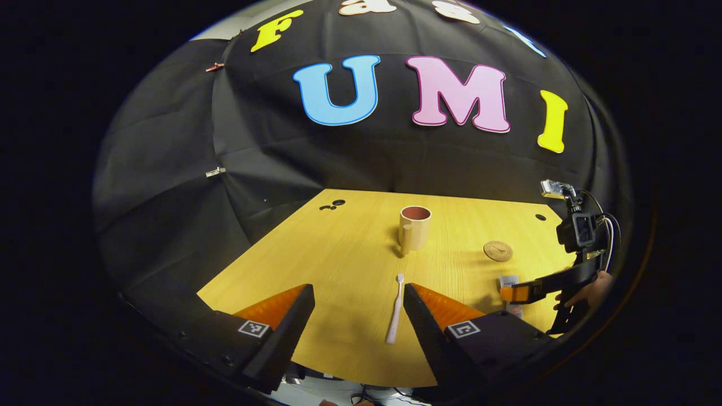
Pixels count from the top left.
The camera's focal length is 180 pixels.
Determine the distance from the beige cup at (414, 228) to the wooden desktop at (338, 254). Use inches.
Approximately 7.8 inches
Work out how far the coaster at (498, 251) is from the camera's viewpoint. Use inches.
Approximately 14.4 inches
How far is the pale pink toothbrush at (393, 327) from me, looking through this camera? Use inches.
Approximately 9.3 inches
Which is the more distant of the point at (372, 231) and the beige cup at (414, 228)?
The point at (372, 231)
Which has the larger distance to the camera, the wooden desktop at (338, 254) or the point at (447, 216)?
The point at (447, 216)
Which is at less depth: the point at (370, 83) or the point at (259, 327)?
The point at (259, 327)
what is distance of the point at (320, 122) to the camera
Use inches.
Approximately 23.2 inches
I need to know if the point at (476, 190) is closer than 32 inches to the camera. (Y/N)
Y
